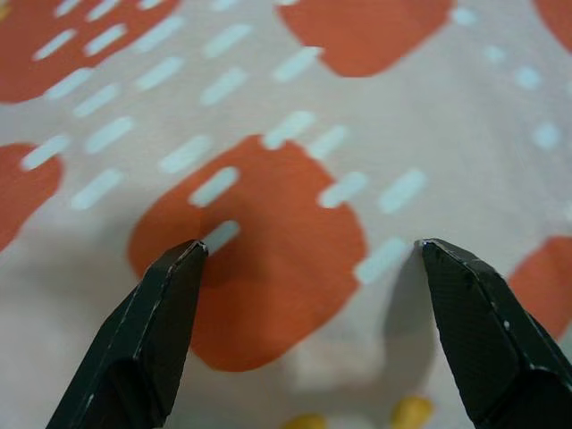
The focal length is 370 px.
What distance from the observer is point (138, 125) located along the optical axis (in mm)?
116

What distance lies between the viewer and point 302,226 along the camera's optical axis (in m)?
0.11

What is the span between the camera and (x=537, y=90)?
120mm

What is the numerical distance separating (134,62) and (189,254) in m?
0.07

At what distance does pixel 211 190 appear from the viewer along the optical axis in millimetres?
110

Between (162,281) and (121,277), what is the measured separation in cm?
3.7

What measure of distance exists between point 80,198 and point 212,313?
0.06 m

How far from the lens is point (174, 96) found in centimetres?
11.7

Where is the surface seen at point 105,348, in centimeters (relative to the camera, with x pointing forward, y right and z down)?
(6.5, -3.4, 2.4)

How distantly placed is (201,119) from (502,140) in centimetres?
9.9

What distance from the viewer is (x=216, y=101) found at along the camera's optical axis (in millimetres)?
115

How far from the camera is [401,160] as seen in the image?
0.11 metres

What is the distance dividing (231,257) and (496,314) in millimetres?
70

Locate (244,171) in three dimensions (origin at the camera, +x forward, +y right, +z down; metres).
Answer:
(0.110, -0.015, -0.014)

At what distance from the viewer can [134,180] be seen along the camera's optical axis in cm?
11.2

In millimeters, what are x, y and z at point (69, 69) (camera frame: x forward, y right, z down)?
(125, -79, -52)

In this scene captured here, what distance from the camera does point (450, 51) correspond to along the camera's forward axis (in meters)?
0.12

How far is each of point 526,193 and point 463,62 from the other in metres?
0.05
